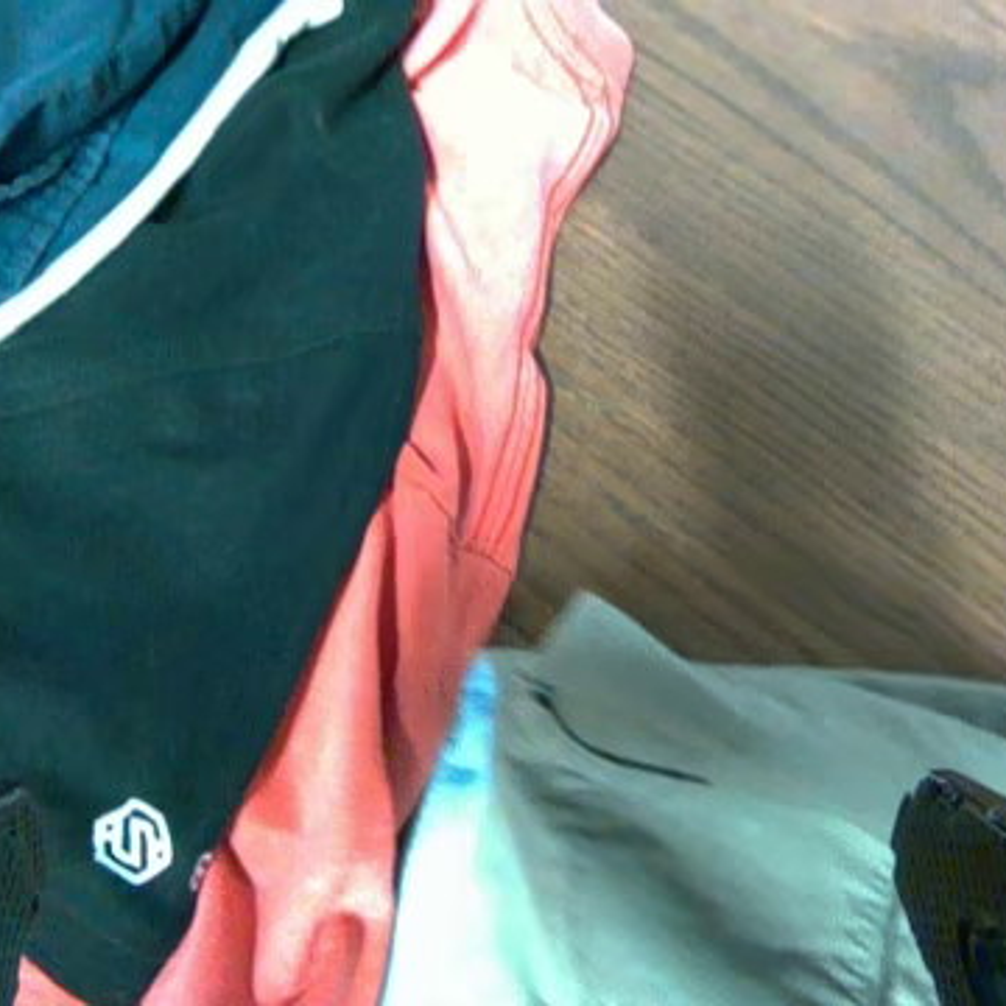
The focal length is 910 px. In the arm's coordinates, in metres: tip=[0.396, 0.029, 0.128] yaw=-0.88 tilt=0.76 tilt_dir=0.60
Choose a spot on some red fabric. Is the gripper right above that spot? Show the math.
Red fabric: pixel (518, 65)
Going straight down, the gripper lands at: (421, 803)
Offset right in the image ~ 0.024 m
Offset up in the image ~ 0.213 m
Image right, in the arm's axes = (cos(yaw), sin(yaw)) = (cos(-0.88), sin(-0.88)) = (0.637, -0.771)
Image up, in the arm's axes = (-sin(yaw), cos(yaw)) = (0.771, 0.637)
Move = offset right * image right + offset up * image up = 0.024 * (0.637, -0.771) + 0.213 * (0.771, 0.637) = (0.180, 0.117) m
Target = tip + move = (0.396, 0.029) + (0.180, 0.117) = (0.576, 0.146) m
Length of the move = sqrt(0.180**2 + 0.117**2) = 0.215 m
Lined up (within 0.02 m)? 0.215 >= 0.02, so no
